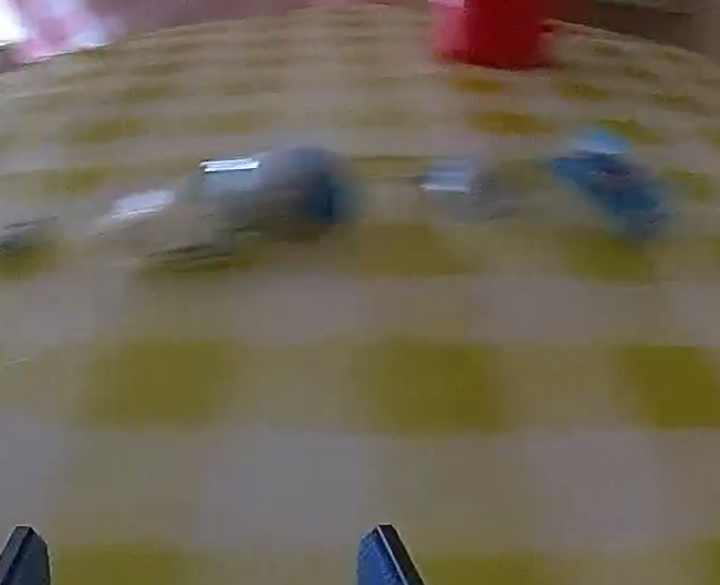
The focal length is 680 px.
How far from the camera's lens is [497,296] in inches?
13.28

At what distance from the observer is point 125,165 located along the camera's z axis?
483mm

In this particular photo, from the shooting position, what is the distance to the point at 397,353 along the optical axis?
0.297 m

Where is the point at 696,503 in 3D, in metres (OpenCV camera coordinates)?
(0.132, 0.073, 0.228)

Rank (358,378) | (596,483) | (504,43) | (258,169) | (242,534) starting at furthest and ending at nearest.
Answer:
(504,43) > (258,169) > (358,378) > (596,483) > (242,534)

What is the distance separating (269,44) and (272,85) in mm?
207

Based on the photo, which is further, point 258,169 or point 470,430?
point 258,169

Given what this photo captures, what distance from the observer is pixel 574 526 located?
0.720 feet

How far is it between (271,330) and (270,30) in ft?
2.361

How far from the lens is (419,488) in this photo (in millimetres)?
233

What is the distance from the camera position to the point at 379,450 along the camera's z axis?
248 mm

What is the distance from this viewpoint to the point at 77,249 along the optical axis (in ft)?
1.225

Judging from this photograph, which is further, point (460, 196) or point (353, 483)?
point (460, 196)

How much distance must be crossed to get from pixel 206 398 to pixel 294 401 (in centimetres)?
3.6

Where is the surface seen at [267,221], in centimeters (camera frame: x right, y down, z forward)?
(-4.9, -3.8, 36.0)

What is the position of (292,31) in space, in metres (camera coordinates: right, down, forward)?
(-0.079, -0.363, 0.898)

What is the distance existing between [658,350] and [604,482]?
9.8cm

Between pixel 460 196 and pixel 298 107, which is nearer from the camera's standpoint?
pixel 460 196

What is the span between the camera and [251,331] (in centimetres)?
30.8

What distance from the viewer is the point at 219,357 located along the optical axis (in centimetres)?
28.9

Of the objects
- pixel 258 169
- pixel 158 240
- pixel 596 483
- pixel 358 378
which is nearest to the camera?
pixel 596 483

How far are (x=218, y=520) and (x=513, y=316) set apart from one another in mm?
175

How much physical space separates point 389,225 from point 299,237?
55mm
